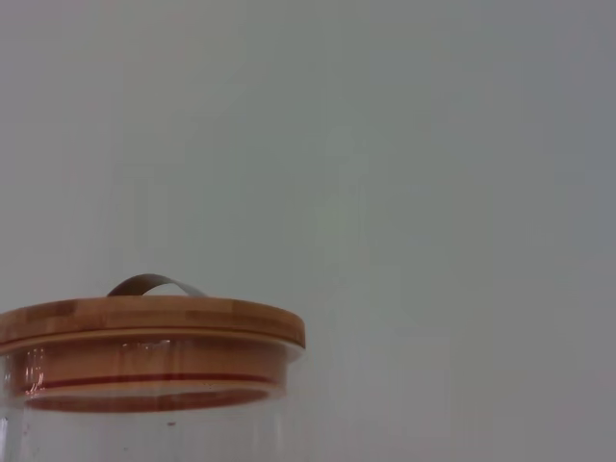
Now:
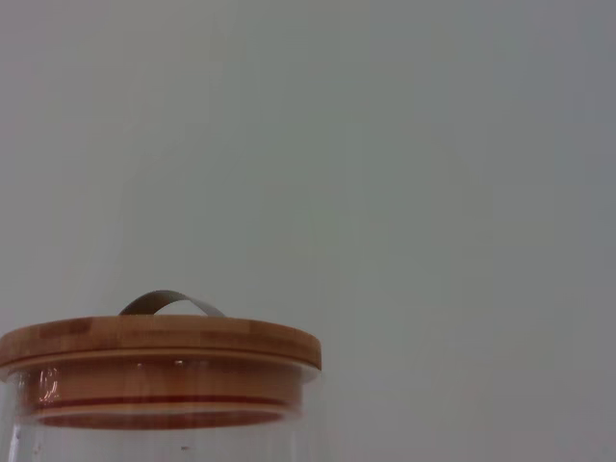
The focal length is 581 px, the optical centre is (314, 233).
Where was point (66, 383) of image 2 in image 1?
[53, 364]
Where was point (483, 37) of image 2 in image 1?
[460, 21]
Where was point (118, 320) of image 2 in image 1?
[104, 302]
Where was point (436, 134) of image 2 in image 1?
[415, 118]
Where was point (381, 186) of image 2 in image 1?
[362, 170]
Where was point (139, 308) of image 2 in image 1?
[125, 291]
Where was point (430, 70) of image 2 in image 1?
[409, 55]
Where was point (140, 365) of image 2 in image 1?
[125, 345]
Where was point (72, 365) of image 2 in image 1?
[59, 346]
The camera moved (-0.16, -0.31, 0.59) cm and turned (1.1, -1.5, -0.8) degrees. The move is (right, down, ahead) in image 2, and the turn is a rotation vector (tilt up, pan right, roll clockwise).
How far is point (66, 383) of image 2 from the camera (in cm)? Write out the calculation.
Same point in image 1: (53, 364)
Lens distortion: small
With the camera's turn undone = (53, 364) rotated by (-1.1, 1.5, 0.8) degrees = (68, 371)
Disparity in y = 371 - 383 = -12 px
Pixels from centre = 371 - 233 = 138 px
Depth = (focal length * move down - pixels from centre * move ahead) / disparity = (581 * (-0.31) - 138 * 0.59) / (-12) = (-180.11 - 81.42) / (-12) = -261.53 / (-12) = 21.8 cm
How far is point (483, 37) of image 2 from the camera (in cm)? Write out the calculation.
Same point in image 1: (460, 21)
Lens distortion: small
With the camera's turn undone = (460, 21) rotated by (-1.1, 1.5, 0.8) degrees = (478, 34)
Disparity in x = 478 - 483 = -5 px, too small to triangulate
Depth ~ 42.9 cm
